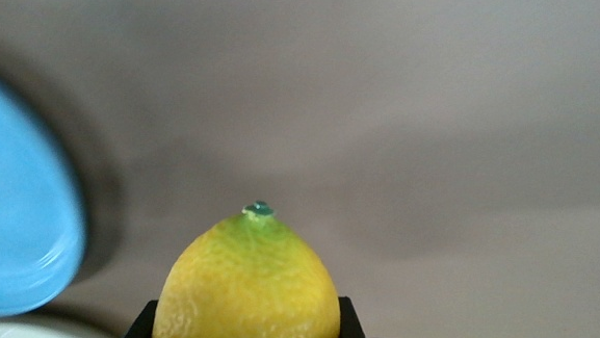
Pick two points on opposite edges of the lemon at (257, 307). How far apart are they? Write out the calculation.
True size ≈ 5.7 cm
Edge pixels: (157, 307), (338, 307)
Size in the image = 338 − 157 = 181 px
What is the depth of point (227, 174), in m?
0.236
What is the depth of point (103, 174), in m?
0.247
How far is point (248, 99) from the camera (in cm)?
21.0
